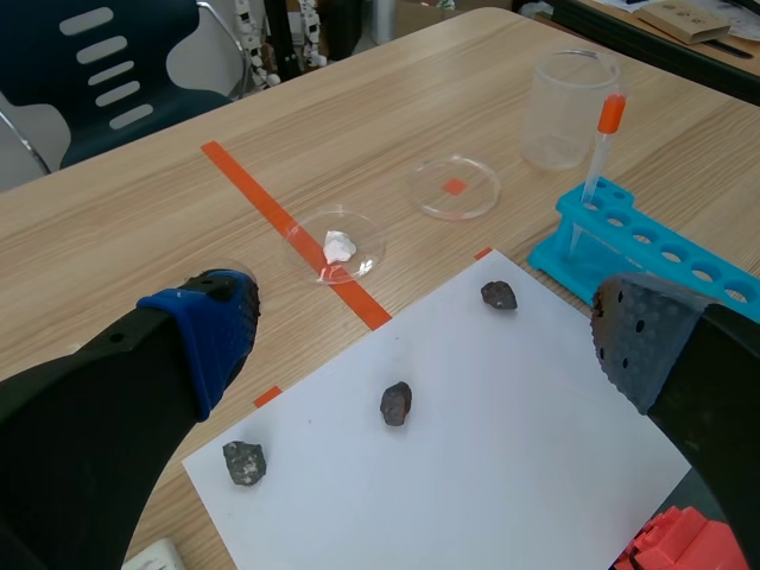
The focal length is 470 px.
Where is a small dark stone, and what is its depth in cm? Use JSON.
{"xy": [246, 466], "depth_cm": 28.2}
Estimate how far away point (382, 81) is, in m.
0.605
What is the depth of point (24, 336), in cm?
36.7
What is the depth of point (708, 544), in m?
0.234
